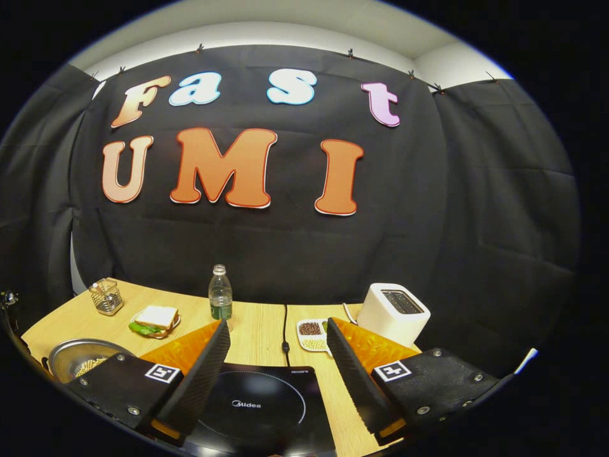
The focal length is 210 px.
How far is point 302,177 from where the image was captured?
71.0cm

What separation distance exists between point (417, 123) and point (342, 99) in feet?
1.331

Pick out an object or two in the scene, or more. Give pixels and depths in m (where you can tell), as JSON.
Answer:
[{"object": "white toaster", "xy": [392, 311], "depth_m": 0.422}, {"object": "pot", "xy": [82, 357]}, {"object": "water bottle", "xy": [219, 293]}, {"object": "plate", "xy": [177, 322], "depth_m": 0.455}, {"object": "cable", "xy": [285, 327]}, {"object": "small divided dish", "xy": [312, 335], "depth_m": 0.508}]

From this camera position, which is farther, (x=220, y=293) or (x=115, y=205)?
(x=115, y=205)

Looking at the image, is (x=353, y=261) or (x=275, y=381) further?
(x=353, y=261)

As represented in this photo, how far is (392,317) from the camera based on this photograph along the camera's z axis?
0.411 metres

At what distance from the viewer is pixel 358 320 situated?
0.594 metres

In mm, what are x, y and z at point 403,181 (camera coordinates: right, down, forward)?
(431, -229, 787)

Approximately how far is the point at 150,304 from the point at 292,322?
499mm

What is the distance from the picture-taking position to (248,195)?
0.680 meters

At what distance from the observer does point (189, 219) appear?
65.4 cm

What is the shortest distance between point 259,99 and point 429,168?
825 mm

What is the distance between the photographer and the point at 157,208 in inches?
24.44

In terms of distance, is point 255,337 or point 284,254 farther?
point 284,254

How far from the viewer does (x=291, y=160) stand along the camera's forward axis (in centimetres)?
69.2

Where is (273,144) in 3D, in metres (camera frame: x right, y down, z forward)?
(-0.103, -0.342, 0.667)

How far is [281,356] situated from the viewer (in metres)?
0.418

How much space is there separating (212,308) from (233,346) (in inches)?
5.26
